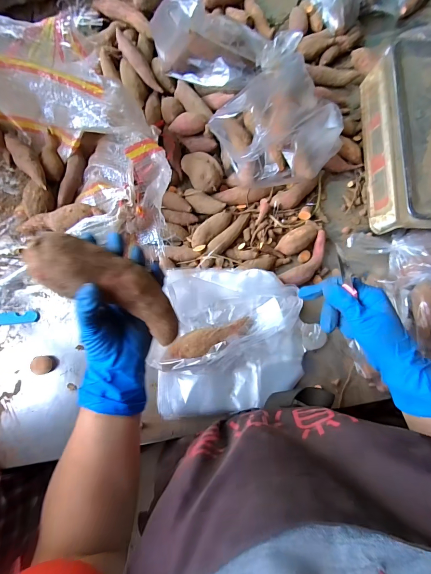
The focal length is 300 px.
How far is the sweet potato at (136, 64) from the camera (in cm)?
58.3
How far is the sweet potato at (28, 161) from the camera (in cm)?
54.6
